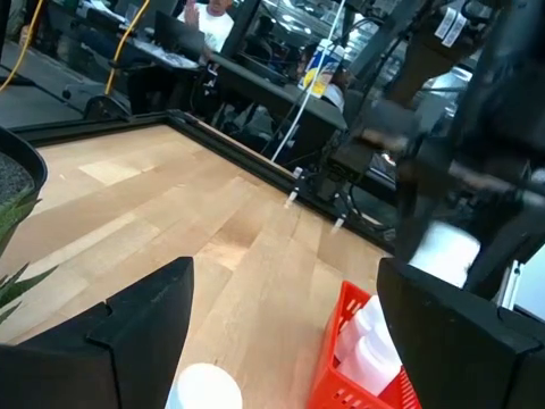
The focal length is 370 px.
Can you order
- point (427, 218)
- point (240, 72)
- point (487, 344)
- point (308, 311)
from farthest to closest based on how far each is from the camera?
point (240, 72)
point (308, 311)
point (427, 218)
point (487, 344)

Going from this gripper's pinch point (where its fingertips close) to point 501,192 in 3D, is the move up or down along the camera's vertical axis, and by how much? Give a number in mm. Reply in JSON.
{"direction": "up", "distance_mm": 28}

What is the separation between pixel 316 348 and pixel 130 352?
1.171ft

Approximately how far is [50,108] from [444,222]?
11.768 ft

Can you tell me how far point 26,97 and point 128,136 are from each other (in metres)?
3.142

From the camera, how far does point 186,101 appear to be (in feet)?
7.841

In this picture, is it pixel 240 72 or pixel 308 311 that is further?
pixel 240 72

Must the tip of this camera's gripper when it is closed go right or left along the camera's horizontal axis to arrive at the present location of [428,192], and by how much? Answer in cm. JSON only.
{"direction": "right", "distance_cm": 10.8}

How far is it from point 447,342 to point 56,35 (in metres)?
4.450

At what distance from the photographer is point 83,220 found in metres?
0.371

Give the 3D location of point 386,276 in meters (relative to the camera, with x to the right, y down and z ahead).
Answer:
(0.030, 0.019, 0.099)

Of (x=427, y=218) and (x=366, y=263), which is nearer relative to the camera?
(x=427, y=218)

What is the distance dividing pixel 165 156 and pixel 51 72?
380.5 cm

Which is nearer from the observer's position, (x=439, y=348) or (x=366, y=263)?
(x=439, y=348)

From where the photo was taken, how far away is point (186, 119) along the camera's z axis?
854mm

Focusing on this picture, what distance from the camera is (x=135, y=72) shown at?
91.38 inches

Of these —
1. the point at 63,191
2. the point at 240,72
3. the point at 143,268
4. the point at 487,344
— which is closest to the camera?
the point at 487,344

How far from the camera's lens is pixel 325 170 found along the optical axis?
77.9cm

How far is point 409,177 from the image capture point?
0.894 ft

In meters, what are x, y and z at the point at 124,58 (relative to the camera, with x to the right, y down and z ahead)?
(-0.908, -0.892, 2.181)

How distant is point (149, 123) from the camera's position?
0.740 m

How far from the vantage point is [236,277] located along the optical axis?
428 mm

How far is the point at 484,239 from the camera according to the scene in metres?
0.271

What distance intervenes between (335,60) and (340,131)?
578 millimetres

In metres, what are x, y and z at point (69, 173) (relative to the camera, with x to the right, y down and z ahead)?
(-0.251, -0.039, 0.435)

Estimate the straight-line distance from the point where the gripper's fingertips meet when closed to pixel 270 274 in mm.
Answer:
373

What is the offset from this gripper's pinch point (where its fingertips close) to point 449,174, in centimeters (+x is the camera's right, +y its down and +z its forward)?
(11.8, -4.1, 15.0)
